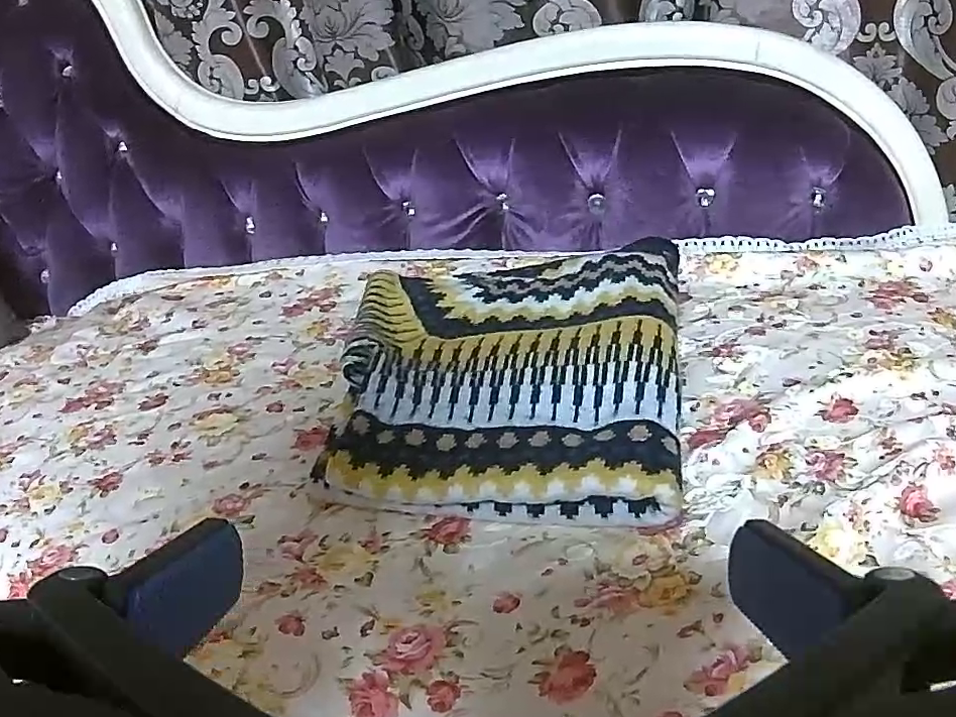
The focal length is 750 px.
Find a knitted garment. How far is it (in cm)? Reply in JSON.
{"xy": [523, 391], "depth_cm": 40.3}
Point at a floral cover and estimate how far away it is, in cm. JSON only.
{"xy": [882, 400], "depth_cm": 39.5}
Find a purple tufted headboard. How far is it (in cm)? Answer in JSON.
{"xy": [76, 177], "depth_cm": 75.1}
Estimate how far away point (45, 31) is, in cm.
69.6
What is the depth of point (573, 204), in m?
0.638
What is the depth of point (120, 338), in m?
0.653
